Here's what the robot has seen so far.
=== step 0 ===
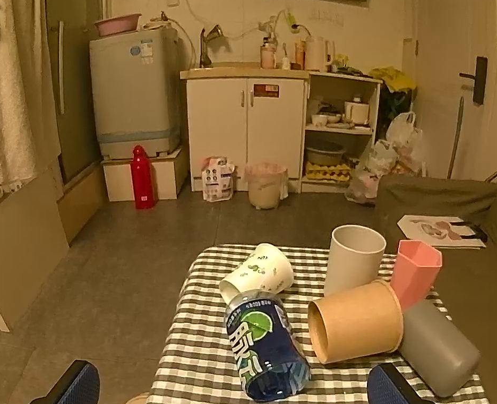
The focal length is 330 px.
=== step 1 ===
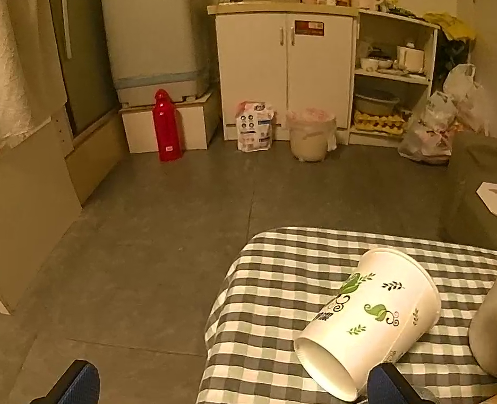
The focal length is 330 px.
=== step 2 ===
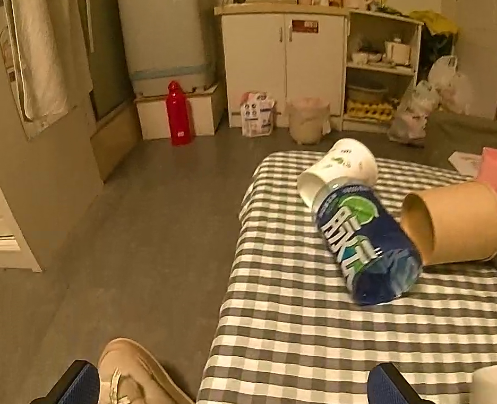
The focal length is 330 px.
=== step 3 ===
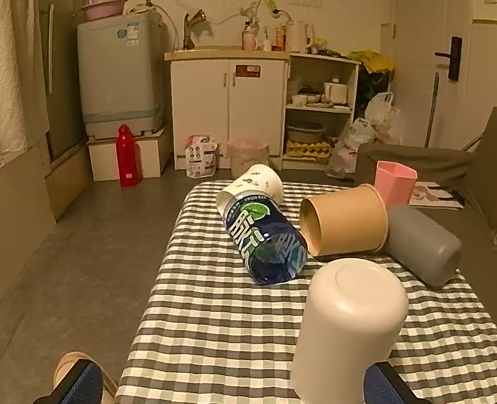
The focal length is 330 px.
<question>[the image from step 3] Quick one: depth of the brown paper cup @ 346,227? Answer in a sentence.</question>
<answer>The camera sees the brown paper cup @ 346,227 at a depth of 0.366 m.</answer>
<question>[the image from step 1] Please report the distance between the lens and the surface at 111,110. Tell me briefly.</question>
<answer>The surface at 111,110 is at a depth of 1.678 m.</answer>
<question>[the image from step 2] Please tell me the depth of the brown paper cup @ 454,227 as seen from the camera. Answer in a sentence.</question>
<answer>The camera sees the brown paper cup @ 454,227 at a depth of 0.255 m.</answer>
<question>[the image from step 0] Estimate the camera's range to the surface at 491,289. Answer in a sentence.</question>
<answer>The distance between the lens and the surface at 491,289 is 0.765 m.</answer>
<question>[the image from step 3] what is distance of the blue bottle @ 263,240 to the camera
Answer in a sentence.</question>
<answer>In camera coordinates, the blue bottle @ 263,240 has a depth of 0.315 m.</answer>
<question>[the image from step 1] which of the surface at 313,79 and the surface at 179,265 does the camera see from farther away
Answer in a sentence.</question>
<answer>Looking at the surface at 313,79 and the surface at 179,265, the one further back is the surface at 313,79.</answer>
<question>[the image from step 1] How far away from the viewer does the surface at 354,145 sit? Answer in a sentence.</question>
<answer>In camera coordinates, the surface at 354,145 has a depth of 1.844 m.</answer>
